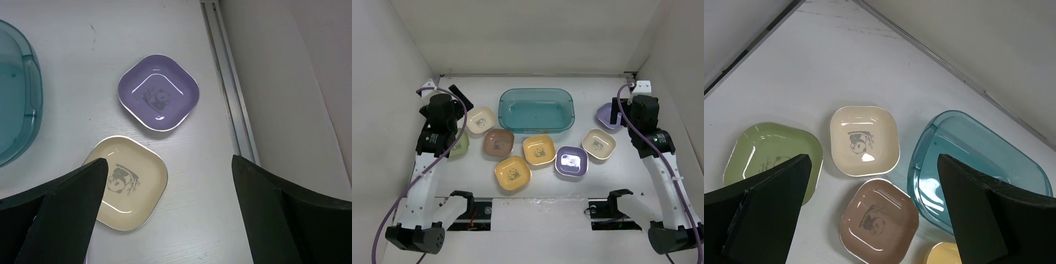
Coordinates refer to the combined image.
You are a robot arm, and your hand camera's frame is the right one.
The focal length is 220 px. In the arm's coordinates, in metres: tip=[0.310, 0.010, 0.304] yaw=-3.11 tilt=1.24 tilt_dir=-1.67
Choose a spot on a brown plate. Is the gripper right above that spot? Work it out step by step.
Brown plate: at (879, 220)
Where the gripper would land: (823, 189)
Error right in the image ≈ 0.113 m
Error up in the image ≈ -0.058 m
Image right, in the arm's axes = (cos(yaw), sin(yaw)) = (cos(-3.11), sin(-3.11)) = (-1.000, -0.032)
Image up, in the arm's axes = (-sin(yaw), cos(yaw)) = (0.032, -1.000)
Move = error right · image right + error up · image up = 0.113 · (-1.000, -0.032) + (-0.058) · (0.032, -1.000) = (-0.115, 0.054) m
Goal = tip + move = (0.310, 0.010) + (-0.115, 0.054) = (0.195, 0.064) m
Distance to move = √((-0.115)² + 0.054²) = 0.127 m
Lined up (within 0.02 m)? 0.127 ≥ 0.02, so no
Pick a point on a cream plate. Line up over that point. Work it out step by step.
Cream plate: at (863, 140)
Where the gripper would land: (823, 189)
Error right in the image ≈ 0.076 m
Error up in the image ≈ 0.106 m
Image right, in the arm's axes = (cos(yaw), sin(yaw)) = (cos(-3.11), sin(-3.11)) = (-1.000, -0.032)
Image up, in the arm's axes = (-sin(yaw), cos(yaw)) = (0.032, -1.000)
Move = error right · image right + error up · image up = 0.076 · (-1.000, -0.032) + 0.106 · (0.032, -1.000) = (-0.073, -0.108) m
Goal = tip + move = (0.310, 0.010) + (-0.073, -0.108) = (0.237, -0.098) m
Distance to move = √((-0.073)² + (-0.108)²) = 0.130 m
Lined up already (within 0.02 m)? 0.130 ≥ 0.02, so no
